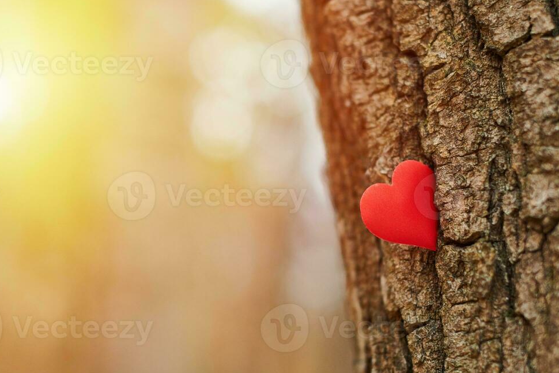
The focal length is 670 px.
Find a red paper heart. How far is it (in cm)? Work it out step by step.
Location: (403, 207)
Edges: (395, 242), (414, 161)
Apparent size = √((414 − 395)² + (242 − 161)²) = 83 px
Actual size ≈ 2.8 cm
Depth = focal length × actual size / apparent size = 670 × 2.8 / 83 = 22.6 cm
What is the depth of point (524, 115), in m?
0.21
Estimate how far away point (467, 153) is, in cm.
22.1
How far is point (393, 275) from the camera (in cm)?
23.4
